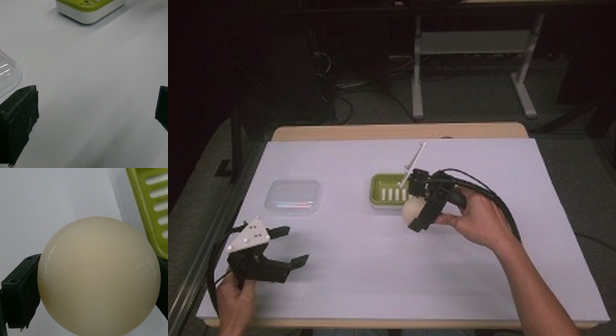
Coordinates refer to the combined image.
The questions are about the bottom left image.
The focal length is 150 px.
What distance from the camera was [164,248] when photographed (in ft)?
0.593

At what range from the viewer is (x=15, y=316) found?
67 mm

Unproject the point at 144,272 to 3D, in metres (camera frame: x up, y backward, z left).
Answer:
(-0.010, -0.075, -0.030)

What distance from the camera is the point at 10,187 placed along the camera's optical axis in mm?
200

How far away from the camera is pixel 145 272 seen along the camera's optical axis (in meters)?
0.076

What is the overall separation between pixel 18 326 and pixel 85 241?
50 millimetres

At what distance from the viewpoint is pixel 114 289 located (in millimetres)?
73

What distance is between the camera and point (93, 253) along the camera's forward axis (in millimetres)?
73

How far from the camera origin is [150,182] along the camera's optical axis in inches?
7.48

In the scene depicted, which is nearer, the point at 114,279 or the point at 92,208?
the point at 114,279

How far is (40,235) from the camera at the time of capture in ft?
0.640

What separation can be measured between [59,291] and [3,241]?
0.156 metres

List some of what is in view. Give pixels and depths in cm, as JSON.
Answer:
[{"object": "cream-white round ball", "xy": [99, 274], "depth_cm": 7.3}]

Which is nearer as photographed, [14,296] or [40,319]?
[14,296]

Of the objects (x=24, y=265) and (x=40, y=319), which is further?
(x=40, y=319)

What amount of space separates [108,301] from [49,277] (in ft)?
0.103

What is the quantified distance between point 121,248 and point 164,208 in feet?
0.486

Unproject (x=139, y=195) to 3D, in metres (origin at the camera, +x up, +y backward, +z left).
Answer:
(0.059, -0.161, -0.058)
